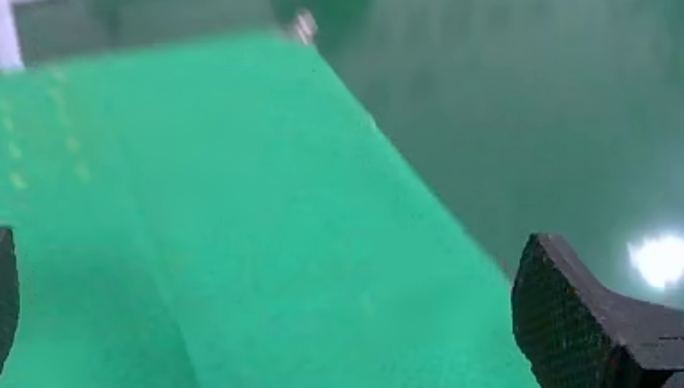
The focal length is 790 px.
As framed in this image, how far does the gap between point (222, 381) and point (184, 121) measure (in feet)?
1.323

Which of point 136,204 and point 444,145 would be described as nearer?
point 136,204

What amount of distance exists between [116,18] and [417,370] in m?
2.028

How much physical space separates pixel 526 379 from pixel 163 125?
52.9cm

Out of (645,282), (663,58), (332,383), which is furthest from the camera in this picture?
(663,58)

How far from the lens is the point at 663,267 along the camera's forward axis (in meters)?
1.669

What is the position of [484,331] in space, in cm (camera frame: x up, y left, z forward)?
(-12.3, -12.4, 73.0)

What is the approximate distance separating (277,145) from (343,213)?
14.2 cm

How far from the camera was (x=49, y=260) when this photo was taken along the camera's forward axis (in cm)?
78.4

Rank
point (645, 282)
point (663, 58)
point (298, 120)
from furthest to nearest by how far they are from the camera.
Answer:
point (663, 58) > point (645, 282) > point (298, 120)

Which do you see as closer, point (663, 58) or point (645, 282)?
point (645, 282)

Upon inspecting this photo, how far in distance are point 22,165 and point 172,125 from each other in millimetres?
190

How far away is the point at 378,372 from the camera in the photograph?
2.273 feet

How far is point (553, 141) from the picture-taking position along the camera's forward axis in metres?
1.985

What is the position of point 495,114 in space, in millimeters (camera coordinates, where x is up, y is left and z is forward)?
(199, -375, 2071)

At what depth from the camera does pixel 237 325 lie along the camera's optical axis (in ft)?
2.389

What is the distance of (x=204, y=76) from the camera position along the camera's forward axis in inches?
41.48

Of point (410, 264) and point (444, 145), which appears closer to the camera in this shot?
point (410, 264)

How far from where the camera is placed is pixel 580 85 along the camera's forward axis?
2.165 metres

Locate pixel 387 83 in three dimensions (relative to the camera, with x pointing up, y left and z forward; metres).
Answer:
(0.296, -0.112, 2.176)

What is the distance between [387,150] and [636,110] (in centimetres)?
133.6

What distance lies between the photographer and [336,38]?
2.352 metres

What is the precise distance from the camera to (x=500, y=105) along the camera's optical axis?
6.884ft
